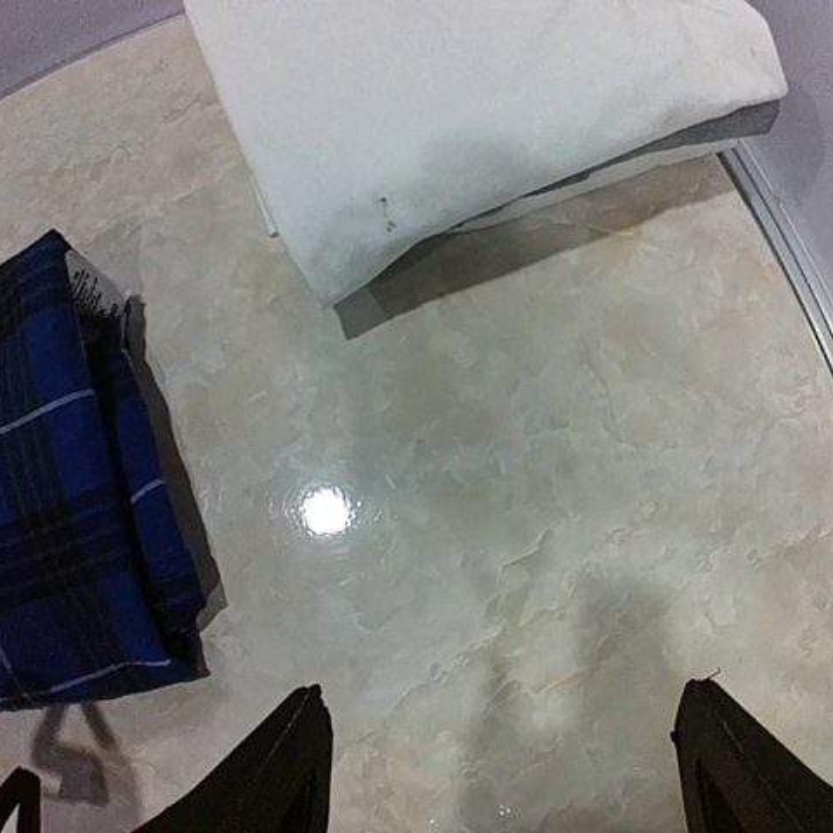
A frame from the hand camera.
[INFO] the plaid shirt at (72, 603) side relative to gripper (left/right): Left
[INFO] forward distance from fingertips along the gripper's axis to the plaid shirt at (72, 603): 9.4 centimetres
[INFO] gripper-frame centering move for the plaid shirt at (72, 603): Left by 19.2 centimetres and down by 7.8 centimetres
